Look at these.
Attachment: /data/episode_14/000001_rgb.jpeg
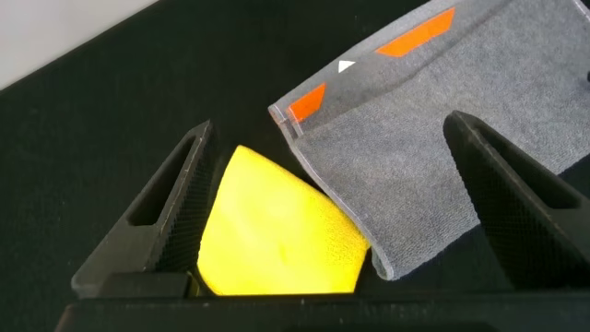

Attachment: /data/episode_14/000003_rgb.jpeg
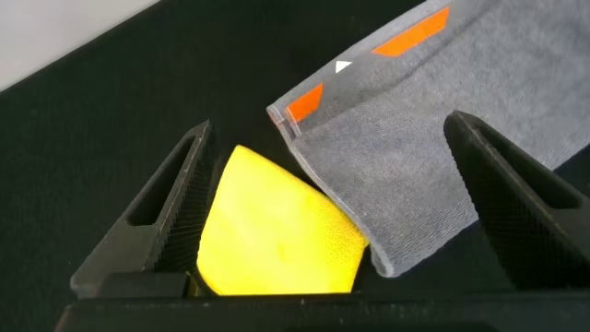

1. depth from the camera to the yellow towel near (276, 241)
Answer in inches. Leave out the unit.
9.3
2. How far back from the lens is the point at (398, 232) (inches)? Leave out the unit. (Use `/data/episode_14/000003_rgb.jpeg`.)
10.1
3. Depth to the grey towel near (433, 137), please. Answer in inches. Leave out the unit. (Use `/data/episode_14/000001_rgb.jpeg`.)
11.2
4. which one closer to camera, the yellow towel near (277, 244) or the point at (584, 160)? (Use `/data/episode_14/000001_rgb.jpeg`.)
yellow towel near (277, 244)
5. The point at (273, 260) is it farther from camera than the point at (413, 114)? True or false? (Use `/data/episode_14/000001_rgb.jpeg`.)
false
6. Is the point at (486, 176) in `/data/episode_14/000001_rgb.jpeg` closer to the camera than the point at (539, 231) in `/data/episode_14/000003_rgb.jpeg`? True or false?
false
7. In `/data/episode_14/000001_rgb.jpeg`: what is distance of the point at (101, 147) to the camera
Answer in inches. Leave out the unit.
11.6
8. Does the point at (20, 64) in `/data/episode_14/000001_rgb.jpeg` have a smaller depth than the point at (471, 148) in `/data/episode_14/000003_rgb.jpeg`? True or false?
false
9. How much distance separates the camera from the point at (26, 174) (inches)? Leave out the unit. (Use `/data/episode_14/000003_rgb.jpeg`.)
11.4
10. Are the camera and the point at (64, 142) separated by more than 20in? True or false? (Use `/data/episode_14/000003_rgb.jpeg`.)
false
